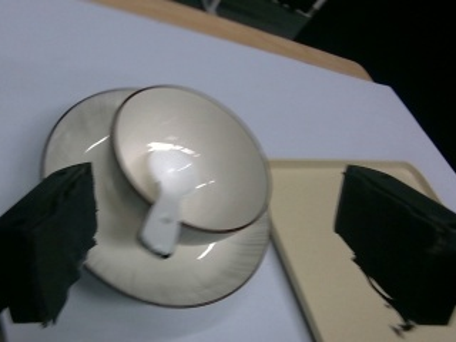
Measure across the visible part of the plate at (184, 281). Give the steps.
Actual size ≈ 16.2 cm
Edges: (55, 126), (231, 292)
Size in pixels = √((231 − 55)² + (292 − 126)²) = 242 px
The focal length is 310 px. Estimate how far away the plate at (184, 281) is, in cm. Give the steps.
Distance from the camera = focal length × actual size / size in pixels = 310 × 16.2 / 242 = 20.8 cm
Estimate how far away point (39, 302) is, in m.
0.066
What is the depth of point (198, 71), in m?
0.367
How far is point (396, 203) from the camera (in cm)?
7.4
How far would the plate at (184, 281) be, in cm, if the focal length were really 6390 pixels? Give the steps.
Distance from the camera = focal length × actual size / size in pixels = 6390 × 16.2 / 242 = 427.8 cm
